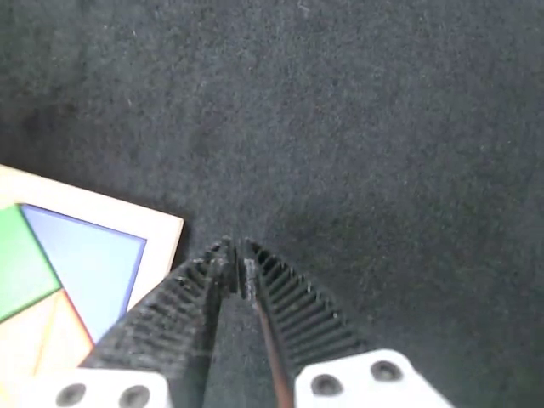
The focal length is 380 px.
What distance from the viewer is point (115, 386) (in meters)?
0.072

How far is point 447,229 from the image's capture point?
0.520 ft

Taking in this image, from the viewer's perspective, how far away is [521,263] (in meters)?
0.159

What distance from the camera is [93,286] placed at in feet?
0.482

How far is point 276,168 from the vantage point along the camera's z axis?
15.7cm

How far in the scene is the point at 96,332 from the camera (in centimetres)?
14.6

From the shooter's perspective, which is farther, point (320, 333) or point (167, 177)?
point (167, 177)

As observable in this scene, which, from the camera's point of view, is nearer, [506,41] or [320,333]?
[320,333]

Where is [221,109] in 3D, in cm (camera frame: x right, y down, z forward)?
(-1.9, -3.6, 15.7)

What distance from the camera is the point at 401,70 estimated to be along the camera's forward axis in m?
0.160

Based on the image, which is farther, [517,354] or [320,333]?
[517,354]

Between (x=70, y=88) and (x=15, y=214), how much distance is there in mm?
53

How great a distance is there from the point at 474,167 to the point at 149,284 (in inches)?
5.47

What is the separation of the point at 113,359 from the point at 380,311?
0.109m

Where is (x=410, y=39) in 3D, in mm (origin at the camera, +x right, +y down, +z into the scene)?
(60, -66, 161)

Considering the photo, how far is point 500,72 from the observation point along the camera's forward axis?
162 millimetres

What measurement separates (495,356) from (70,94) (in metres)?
0.202

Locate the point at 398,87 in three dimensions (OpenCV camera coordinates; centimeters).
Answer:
(5.4, -4.6, 16.0)

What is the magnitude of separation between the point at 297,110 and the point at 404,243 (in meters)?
0.070

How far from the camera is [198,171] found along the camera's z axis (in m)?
0.156
